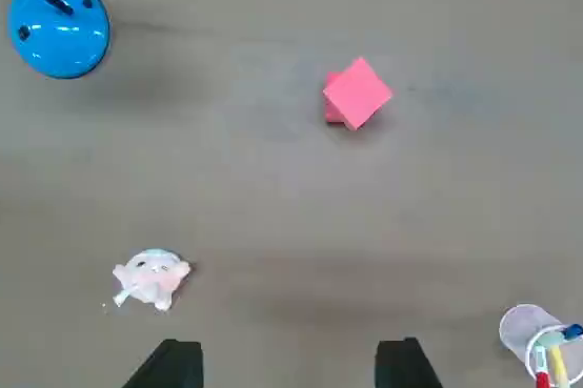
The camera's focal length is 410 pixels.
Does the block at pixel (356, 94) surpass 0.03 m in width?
yes
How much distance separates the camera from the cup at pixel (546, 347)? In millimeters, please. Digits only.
537
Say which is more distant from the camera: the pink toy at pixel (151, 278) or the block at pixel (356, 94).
pink toy
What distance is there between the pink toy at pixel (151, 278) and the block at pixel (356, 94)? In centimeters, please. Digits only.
36.7
